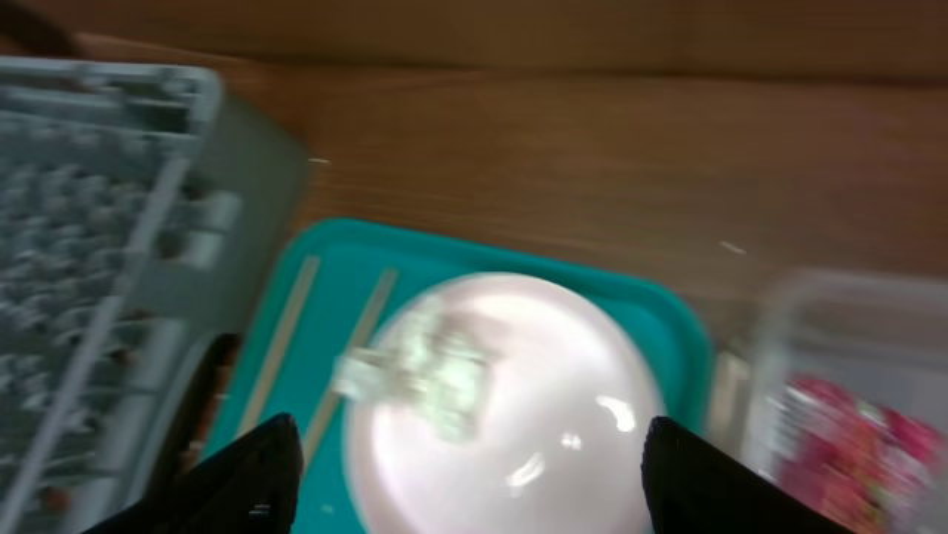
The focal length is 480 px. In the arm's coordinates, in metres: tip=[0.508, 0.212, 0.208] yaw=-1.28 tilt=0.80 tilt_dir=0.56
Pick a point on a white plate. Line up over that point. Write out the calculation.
White plate: pixel (544, 475)
Where the gripper would land: (562, 436)
Gap right in the image ≈ -0.012 m
Gap up in the image ≈ -0.022 m
Image right, in the arm's axes = (cos(yaw), sin(yaw)) = (cos(-1.28), sin(-1.28)) = (0.287, -0.958)
Image up, in the arm's axes = (-sin(yaw), cos(yaw)) = (0.958, 0.287)
Move = gap right × image right + gap up × image up = -0.012 × (0.287, -0.958) + (-0.022) × (0.958, 0.287) = (-0.025, 0.005) m
New position = tip + move = (0.508, 0.212) + (-0.025, 0.005) = (0.483, 0.217) m
Length of the move = √((-0.025)² + 0.005²) = 0.025 m
Lined up to begin with (within 0.02 m)? 0.025 ≥ 0.02, so no
